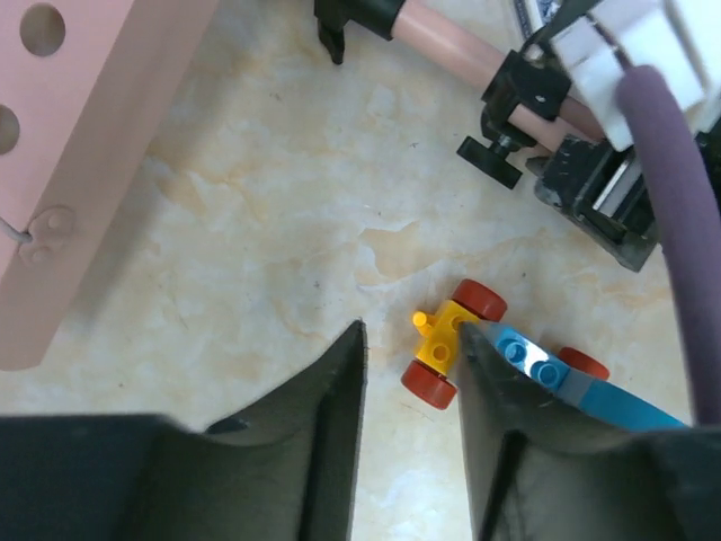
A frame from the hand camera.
Q1. Should the jaws be shifted right to match up with the pink pole located at (452, 47)? Answer yes or no.
A1. Yes.

Q2. If the hand keeps moving straight where it points, how far until the fingertips are level with the pink pole located at (452, 47)? Reply in plain English.
A2. It's 138 mm.

